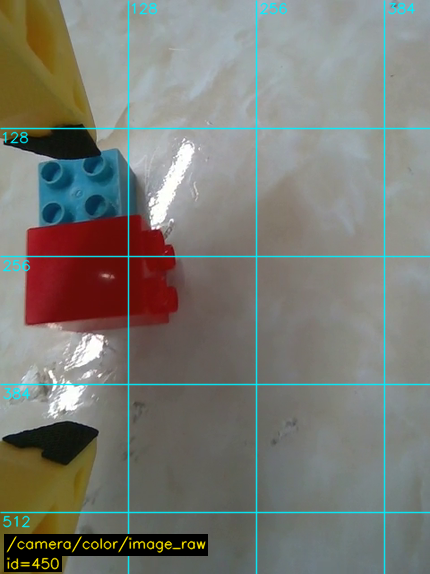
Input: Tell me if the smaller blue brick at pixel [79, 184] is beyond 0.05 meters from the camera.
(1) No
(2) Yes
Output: (2)
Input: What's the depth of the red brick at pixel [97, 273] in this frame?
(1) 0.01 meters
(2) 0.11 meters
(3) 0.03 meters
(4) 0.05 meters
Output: (2)
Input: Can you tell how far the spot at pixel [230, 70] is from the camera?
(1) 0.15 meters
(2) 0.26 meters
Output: (1)
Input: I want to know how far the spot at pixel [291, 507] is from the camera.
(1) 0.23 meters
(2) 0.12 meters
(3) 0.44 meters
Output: (2)
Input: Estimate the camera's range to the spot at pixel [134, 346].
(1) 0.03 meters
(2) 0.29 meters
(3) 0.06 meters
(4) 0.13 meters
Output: (4)
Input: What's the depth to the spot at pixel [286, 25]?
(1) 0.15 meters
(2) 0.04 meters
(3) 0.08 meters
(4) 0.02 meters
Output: (1)
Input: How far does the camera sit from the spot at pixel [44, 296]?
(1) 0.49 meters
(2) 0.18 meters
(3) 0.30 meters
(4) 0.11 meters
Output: (4)
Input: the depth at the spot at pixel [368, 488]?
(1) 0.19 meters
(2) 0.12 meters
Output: (2)
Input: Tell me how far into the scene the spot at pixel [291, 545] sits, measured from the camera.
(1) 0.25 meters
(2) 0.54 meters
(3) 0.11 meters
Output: (3)
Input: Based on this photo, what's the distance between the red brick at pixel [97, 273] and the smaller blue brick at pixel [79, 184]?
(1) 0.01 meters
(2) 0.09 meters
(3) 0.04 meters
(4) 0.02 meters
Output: (3)
